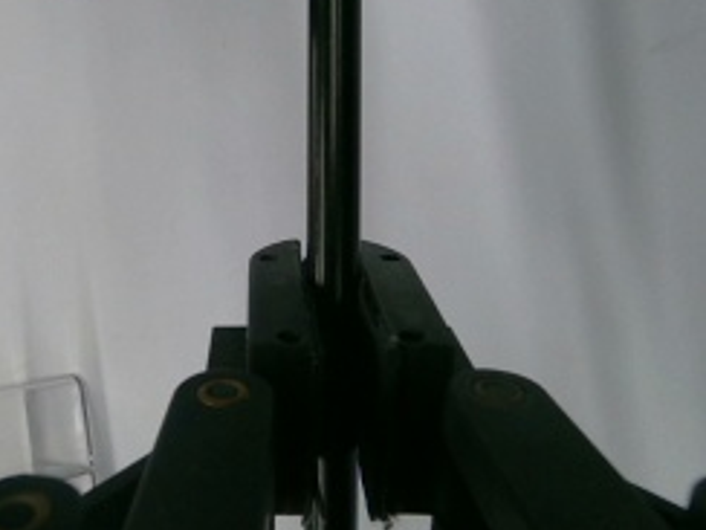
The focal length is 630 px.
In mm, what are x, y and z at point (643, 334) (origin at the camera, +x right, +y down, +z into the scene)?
(62, 15, 146)

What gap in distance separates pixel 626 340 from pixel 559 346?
0.56 inches

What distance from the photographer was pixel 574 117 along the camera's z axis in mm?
151

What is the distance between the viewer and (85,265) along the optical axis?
268 millimetres

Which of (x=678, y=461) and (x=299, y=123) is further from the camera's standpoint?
(x=299, y=123)

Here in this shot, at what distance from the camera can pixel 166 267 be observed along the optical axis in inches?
9.29

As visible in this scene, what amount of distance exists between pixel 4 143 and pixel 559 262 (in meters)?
0.283

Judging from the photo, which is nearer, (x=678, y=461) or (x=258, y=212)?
(x=678, y=461)

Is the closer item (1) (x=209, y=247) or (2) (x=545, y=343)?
(2) (x=545, y=343)

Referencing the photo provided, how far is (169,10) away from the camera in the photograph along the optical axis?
228mm

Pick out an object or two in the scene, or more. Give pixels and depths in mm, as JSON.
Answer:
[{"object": "handle", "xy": [334, 82], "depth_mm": 77}]

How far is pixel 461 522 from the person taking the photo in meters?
0.070

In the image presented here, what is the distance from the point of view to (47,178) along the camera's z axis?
0.928 ft

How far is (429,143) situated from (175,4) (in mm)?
121

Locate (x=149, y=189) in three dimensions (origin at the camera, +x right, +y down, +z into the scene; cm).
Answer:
(-8.1, -3.0, 24.0)

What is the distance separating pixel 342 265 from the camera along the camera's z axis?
82 mm

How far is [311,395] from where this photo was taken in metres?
0.074

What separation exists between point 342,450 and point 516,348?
8.7 centimetres
